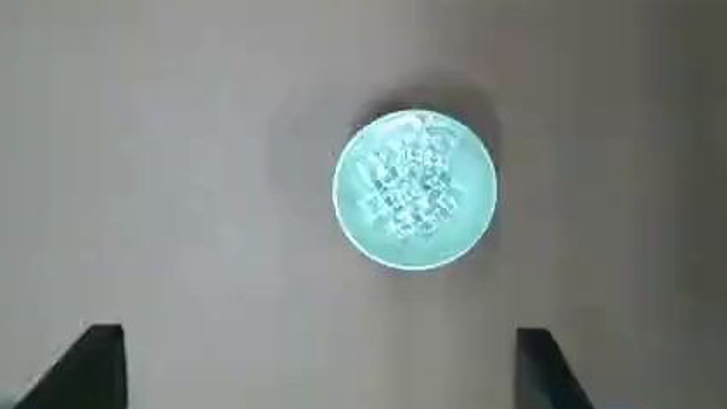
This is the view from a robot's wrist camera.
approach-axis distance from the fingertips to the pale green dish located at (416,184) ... 434 millimeters
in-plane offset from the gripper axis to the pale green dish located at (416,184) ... 51 millimeters right; 61 millimeters down
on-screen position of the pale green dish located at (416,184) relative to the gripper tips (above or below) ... above
